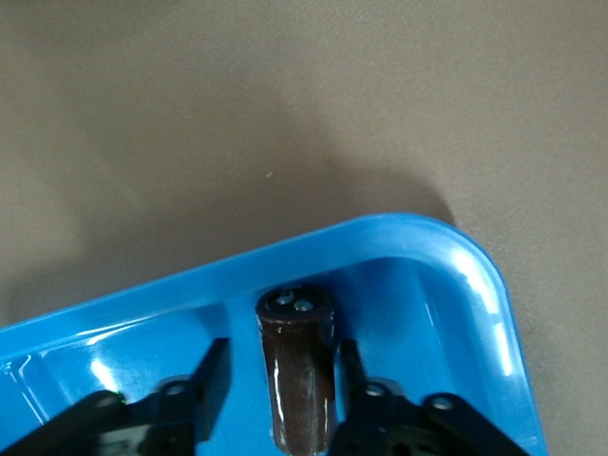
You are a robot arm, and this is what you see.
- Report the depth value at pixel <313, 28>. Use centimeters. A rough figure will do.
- 13 centimeters
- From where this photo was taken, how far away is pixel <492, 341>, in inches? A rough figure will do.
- 5 inches
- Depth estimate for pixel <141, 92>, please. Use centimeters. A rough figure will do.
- 14 centimeters
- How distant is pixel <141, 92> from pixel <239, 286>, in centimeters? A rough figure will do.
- 8 centimeters
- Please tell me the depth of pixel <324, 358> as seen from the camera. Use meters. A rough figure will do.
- 0.13 meters
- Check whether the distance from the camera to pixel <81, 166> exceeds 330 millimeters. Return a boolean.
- false
